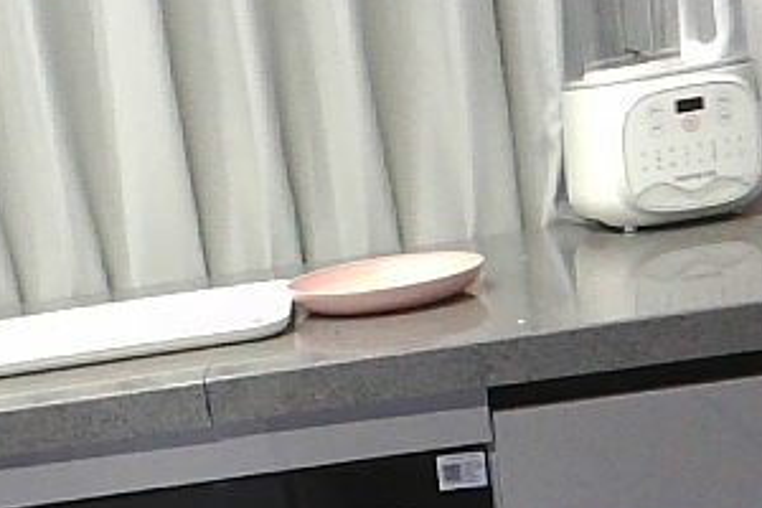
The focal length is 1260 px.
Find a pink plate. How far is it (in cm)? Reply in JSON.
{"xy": [402, 290], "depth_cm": 115.4}
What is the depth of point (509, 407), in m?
1.030
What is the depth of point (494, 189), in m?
1.604
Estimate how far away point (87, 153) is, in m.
1.626
